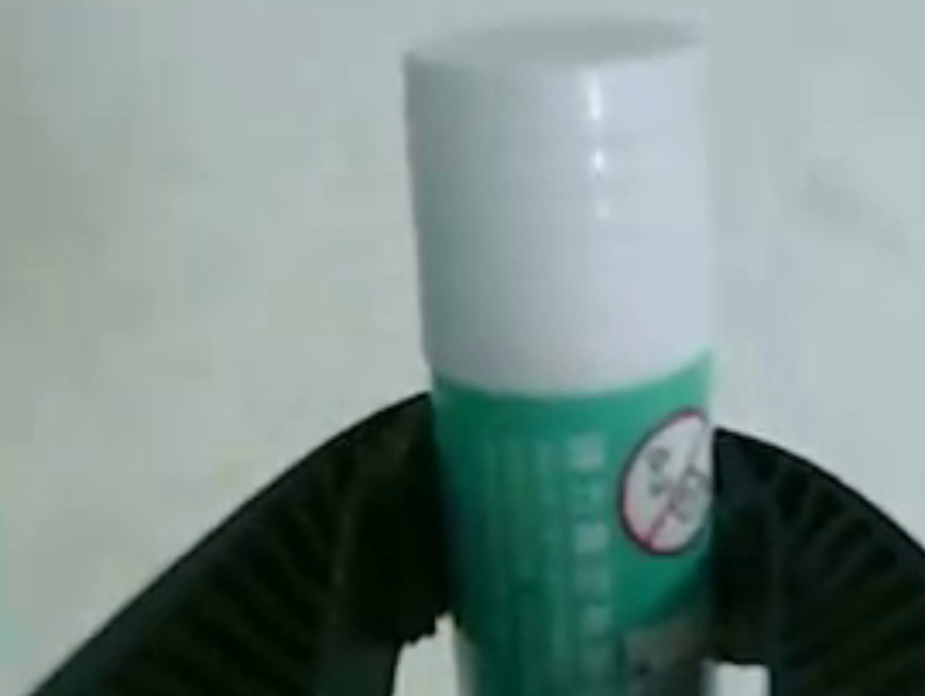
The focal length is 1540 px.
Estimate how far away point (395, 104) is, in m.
0.328
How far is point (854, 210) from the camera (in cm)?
35.7
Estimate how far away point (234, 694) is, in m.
0.095
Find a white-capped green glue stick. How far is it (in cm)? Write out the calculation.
Location: (553, 138)
Edge pixels: (454, 545), (707, 531)
Span in pixels = √((707 - 454)² + (545 - 531)²) = 253 px
True span ≈ 2.0 cm
Depth = focal length × true span / span in pixels = 1540 × 2.0 / 253 = 12.2 cm
